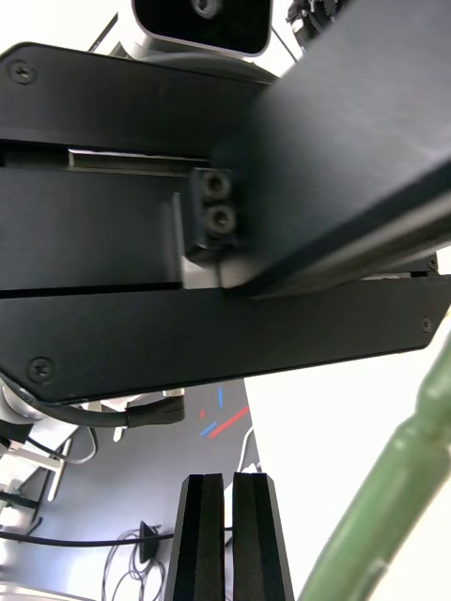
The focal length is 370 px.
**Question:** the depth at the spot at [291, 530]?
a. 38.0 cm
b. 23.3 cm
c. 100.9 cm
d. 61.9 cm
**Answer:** a.

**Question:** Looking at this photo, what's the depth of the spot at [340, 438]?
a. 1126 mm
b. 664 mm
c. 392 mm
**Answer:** c.

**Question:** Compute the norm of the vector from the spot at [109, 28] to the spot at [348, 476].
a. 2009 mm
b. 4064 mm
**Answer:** a.

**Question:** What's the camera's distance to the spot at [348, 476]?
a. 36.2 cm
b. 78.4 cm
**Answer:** a.

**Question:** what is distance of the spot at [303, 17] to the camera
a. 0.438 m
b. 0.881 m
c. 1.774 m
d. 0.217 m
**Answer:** b.

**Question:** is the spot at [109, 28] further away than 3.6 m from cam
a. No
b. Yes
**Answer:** a.

